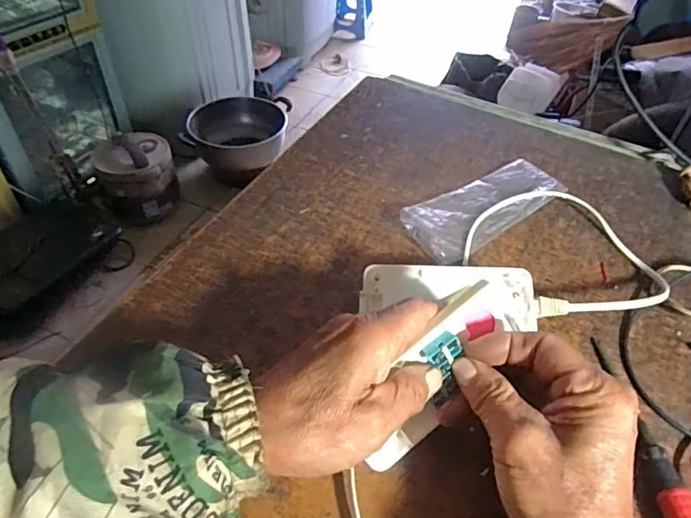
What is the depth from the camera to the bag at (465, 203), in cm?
48.2
